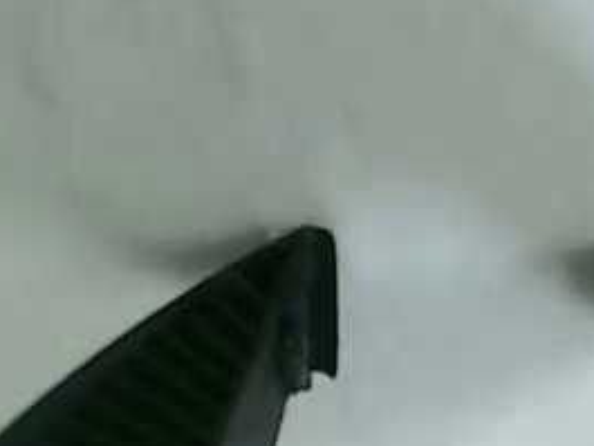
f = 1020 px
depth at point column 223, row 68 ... 12.4 cm
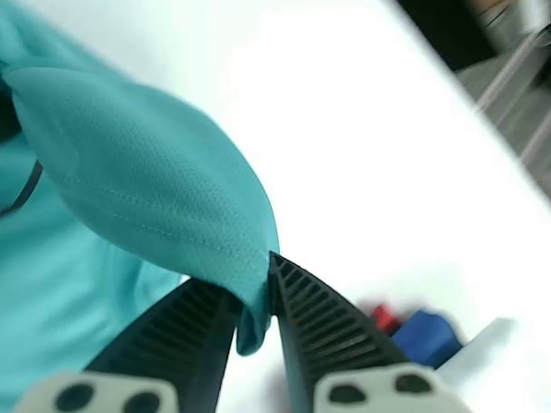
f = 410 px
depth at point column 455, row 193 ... 31.0 cm
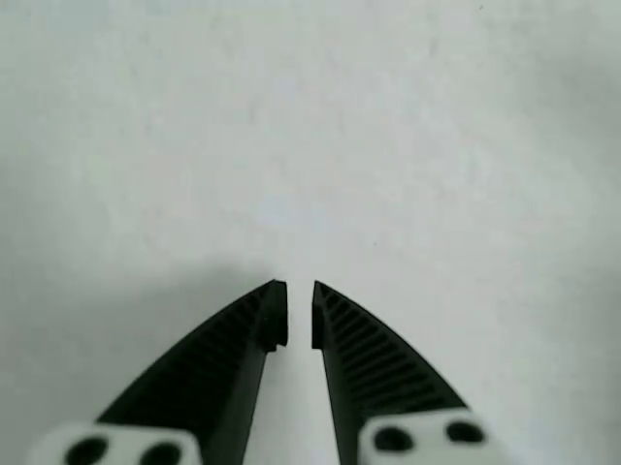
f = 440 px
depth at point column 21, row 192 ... 15.5 cm
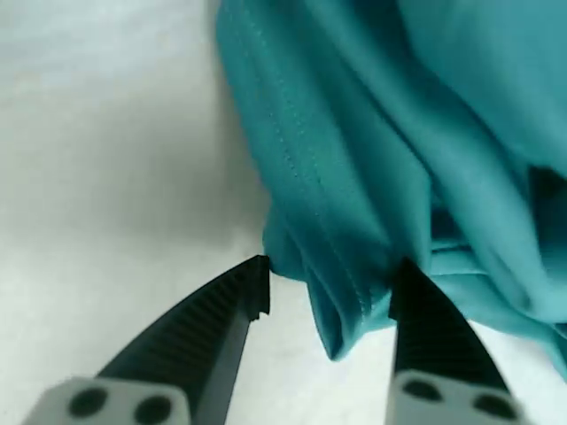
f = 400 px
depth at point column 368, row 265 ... 13.0 cm
